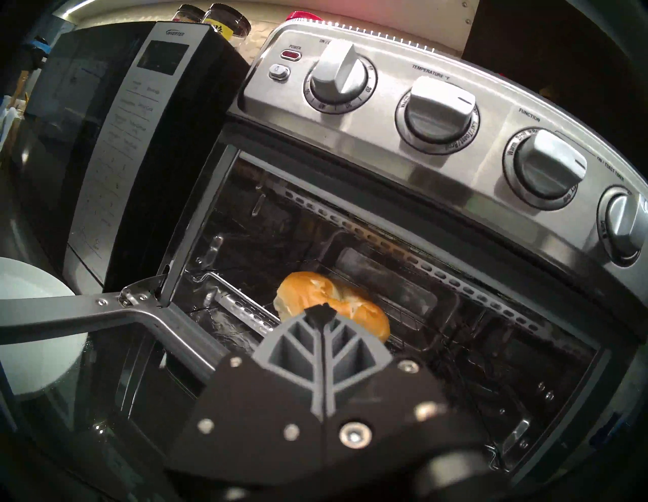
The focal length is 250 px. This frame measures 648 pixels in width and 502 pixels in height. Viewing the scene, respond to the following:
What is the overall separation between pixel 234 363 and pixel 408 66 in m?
0.193

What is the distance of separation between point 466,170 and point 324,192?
9.4cm

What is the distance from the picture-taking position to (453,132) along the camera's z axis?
132 mm

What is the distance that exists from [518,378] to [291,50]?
0.350 metres

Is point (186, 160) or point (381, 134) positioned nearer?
point (381, 134)

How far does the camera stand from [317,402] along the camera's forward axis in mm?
63

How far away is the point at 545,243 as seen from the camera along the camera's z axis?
0.124 m

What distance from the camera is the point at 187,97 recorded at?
18.4 centimetres

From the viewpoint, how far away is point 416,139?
0.469 ft

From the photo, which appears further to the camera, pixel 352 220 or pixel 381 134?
pixel 352 220

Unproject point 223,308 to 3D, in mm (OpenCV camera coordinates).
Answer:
(-111, 72, 275)

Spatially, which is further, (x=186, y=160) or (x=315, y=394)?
(x=186, y=160)

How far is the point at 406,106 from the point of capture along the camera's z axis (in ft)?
0.467

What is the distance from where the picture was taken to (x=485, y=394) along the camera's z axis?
0.230m

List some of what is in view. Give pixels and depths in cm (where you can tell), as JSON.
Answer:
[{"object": "bagel", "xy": [333, 303]}, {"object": "foil-covered tray", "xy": [224, 326], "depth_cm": 26.1}]

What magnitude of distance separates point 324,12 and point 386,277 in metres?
0.671

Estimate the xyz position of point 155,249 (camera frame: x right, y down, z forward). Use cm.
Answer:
(-15.7, 0.3, 22.1)

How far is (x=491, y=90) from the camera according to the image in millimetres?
134
